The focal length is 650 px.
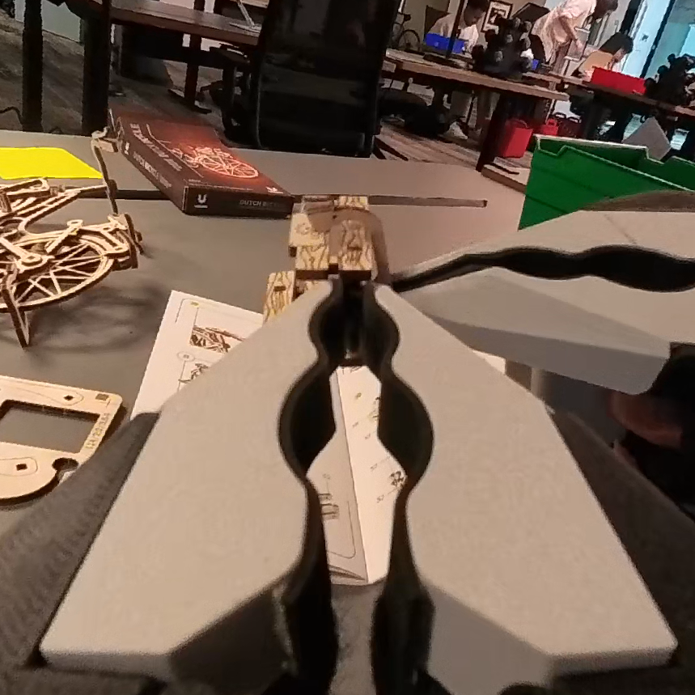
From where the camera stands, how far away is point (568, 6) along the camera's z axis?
4703 millimetres

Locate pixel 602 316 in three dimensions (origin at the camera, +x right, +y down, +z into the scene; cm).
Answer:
(5.7, -0.7, 14.4)

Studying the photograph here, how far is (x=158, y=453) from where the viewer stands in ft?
0.292

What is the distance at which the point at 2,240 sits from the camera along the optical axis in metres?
0.331

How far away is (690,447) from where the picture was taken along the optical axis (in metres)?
0.165

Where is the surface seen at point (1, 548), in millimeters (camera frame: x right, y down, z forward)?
(-39, 23, 75)

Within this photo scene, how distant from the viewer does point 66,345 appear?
30.1 cm

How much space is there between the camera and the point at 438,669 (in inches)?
2.98

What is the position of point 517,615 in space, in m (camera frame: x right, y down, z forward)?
(0.018, 0.028, 0.067)

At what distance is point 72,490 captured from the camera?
0.083 m

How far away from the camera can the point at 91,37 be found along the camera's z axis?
2339 millimetres

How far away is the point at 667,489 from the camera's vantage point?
0.172m
